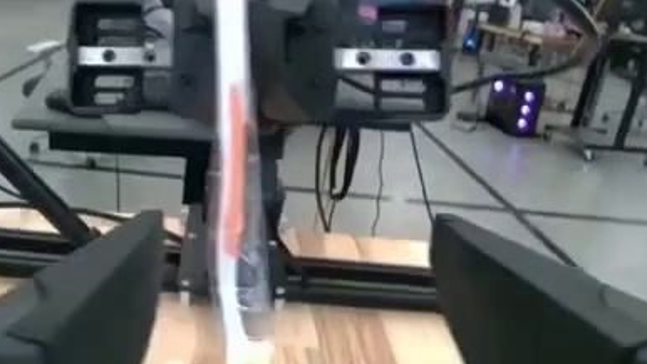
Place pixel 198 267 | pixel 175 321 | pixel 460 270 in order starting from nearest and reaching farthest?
pixel 460 270 → pixel 175 321 → pixel 198 267

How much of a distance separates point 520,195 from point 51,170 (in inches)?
109.53

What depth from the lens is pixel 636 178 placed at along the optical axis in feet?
14.05

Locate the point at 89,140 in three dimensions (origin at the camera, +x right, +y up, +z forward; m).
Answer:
(-0.406, 0.072, 0.896)

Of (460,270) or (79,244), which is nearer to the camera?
(460,270)

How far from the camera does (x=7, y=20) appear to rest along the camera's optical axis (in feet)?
15.72

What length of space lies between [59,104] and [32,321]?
38.33 inches

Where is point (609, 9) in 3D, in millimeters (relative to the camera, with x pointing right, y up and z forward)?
(2107, 1299, 4274)

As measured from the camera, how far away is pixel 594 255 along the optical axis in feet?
9.85

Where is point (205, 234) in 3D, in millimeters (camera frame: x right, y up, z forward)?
(-150, -65, 677)

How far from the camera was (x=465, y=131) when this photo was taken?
15.440 feet

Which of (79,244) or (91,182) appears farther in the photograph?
(91,182)

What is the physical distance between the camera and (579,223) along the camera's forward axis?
3.33m

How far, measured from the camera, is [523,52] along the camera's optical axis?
5.15 metres

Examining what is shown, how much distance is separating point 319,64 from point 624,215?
3.81 m

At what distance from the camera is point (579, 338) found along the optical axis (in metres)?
0.07

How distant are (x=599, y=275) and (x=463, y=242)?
301.8 centimetres

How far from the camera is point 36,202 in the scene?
547 mm

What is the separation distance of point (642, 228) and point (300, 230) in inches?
127.63

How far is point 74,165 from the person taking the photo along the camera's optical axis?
2.81 m

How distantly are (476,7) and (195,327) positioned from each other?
5.53m

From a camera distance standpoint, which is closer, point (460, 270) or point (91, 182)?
point (460, 270)

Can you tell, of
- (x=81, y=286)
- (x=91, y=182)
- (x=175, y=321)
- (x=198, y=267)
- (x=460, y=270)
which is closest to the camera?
(x=81, y=286)
